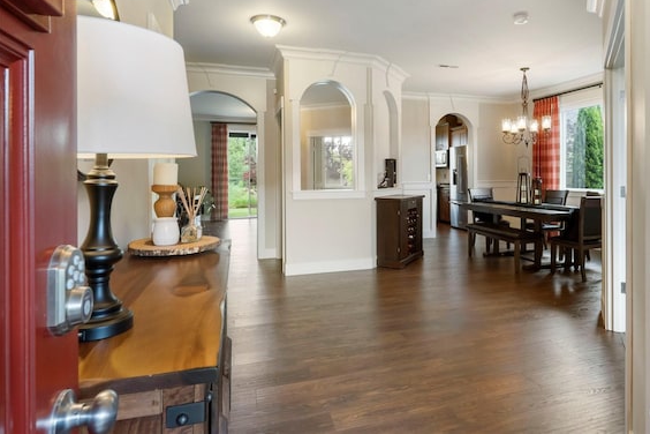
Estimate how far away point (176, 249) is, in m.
1.584
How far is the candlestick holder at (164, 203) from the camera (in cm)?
159.4
